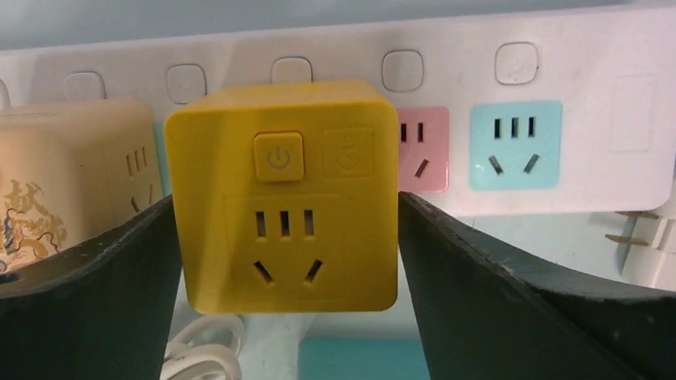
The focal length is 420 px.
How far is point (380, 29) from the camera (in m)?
0.156
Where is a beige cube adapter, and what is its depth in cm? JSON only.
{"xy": [24, 178], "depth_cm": 11.2}
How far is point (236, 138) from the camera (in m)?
0.105
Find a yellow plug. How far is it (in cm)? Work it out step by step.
Pixel: (282, 149)
Opposite edges: (173, 199), (396, 195)
Span in the image = √((396 − 173)² + (199 − 195)²) = 223 px
Physical span ≈ 5.8 cm
Distance = focal length × physical span ÷ span in the image = 420 × 5.8 ÷ 223 = 10.9 cm
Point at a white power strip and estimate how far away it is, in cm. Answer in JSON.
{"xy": [579, 146], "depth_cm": 15.8}
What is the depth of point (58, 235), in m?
0.115
